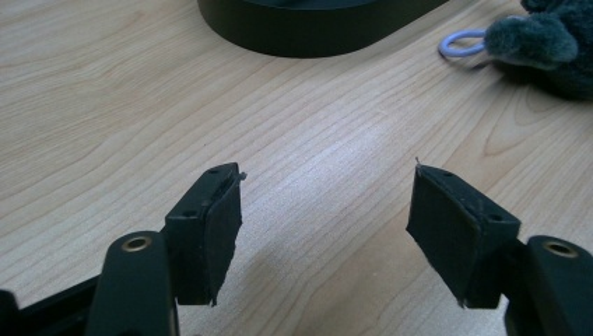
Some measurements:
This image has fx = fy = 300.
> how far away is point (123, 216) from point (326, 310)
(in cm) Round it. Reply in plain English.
Straight-line distance, point (326, 310) to point (123, 216): 9 cm.
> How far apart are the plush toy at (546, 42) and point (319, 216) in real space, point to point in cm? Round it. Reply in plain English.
The plush toy at (546, 42) and point (319, 216) are 14 cm apart.
